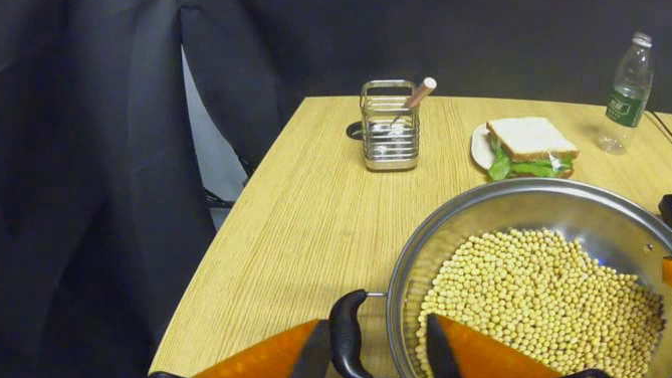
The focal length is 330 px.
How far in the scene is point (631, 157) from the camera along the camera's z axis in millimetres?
326

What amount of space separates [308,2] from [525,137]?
497mm

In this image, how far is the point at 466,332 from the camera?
119 mm

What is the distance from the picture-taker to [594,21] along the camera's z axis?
1.293 ft

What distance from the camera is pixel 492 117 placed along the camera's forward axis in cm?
47.5

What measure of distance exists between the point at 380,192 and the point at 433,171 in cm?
7.8

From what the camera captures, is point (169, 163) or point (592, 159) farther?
point (169, 163)

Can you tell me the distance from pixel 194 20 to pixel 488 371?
2.579 feet

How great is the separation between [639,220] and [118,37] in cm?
85.0

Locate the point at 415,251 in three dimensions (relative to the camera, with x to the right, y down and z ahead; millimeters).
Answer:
(53, 49, 209)

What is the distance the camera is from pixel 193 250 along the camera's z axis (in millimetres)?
752

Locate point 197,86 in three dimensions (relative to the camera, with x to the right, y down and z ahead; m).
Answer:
(-0.343, -0.271, 0.692)

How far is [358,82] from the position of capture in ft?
2.163

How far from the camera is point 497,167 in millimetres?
342

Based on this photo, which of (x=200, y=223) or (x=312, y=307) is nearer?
(x=312, y=307)

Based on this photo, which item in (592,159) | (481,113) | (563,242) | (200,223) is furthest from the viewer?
(200,223)

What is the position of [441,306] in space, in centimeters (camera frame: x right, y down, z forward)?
(7.8, 10.4, 22.3)

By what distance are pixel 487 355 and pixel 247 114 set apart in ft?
2.481

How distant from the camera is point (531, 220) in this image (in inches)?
10.08

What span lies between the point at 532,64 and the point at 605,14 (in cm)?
22.0

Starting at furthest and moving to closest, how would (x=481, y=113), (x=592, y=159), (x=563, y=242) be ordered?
(x=481, y=113) → (x=592, y=159) → (x=563, y=242)

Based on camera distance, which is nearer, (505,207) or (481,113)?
(505,207)

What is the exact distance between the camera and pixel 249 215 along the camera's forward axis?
37.3 centimetres
